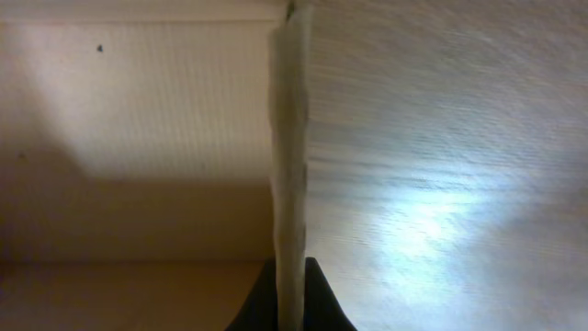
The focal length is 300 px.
Question: Based on this photo, what's the distance between the spot at (271, 233) and the spot at (175, 184) in centimeters?
Answer: 5.7

Question: Based on this photo, what's the distance between the spot at (306, 61) and the spot at (87, 215) in centimeters?
Answer: 13.8

Question: Based on this photo, what's the distance between the spot at (365, 206) and the spot at (295, 45) in centimeters?
Answer: 9.6

Question: What's the camera depth reading for the spot at (295, 45) in centimeters?
Answer: 12.5

Question: How far is the spot at (271, 233) from me, looking through this camera in centimeters?
Answer: 16.4

